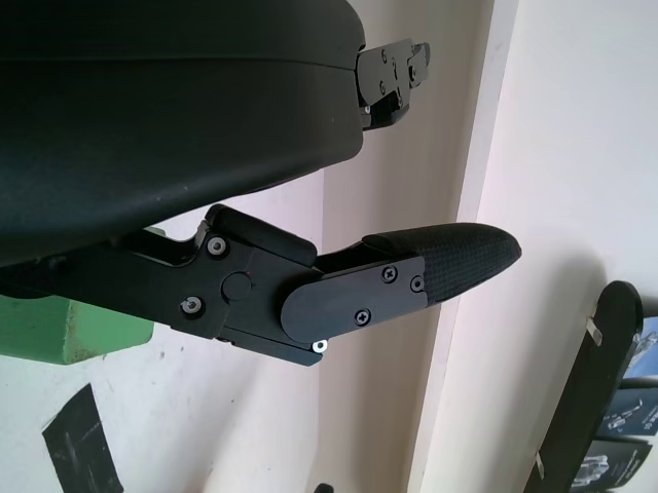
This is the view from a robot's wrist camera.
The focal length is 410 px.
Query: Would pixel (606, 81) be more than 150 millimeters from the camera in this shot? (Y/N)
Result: Y
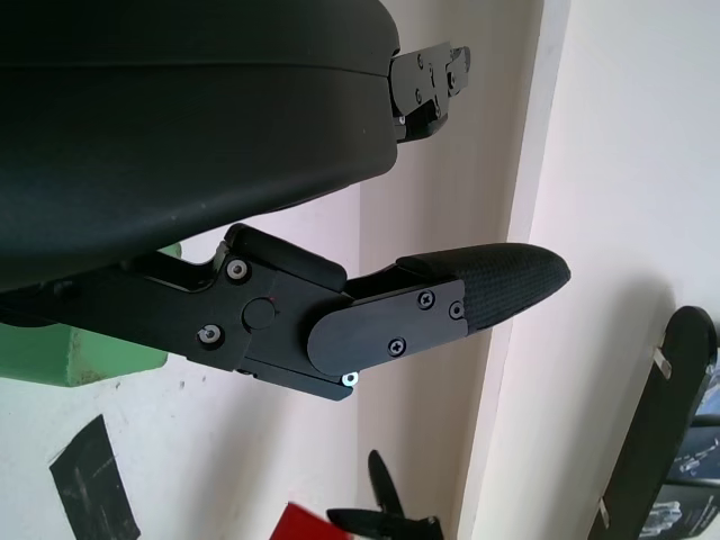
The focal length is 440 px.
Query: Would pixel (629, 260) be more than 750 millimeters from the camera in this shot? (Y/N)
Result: N
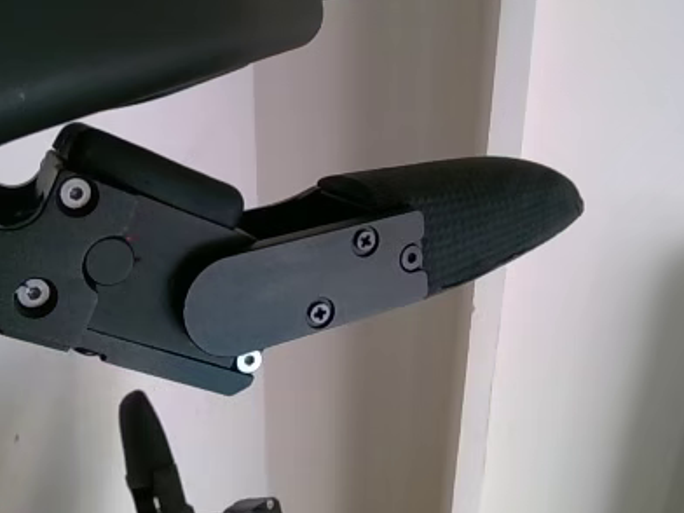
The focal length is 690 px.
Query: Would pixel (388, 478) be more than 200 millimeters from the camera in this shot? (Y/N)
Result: Y
